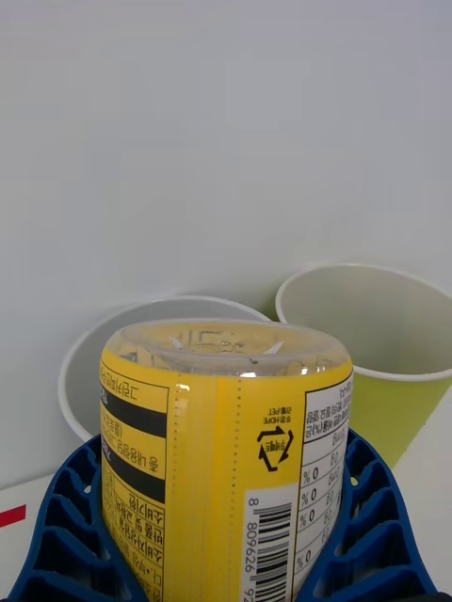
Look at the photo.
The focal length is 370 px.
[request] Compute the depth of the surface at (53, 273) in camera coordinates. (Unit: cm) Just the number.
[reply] 35.0
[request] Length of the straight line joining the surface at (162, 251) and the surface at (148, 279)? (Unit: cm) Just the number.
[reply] 3.5
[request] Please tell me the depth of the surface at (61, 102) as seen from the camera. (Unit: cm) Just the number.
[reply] 28.5
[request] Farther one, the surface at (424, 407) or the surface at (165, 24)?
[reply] surface at (424, 407)
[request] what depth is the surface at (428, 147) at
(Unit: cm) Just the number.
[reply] 44.4
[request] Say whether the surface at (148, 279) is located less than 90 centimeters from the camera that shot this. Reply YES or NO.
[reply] YES
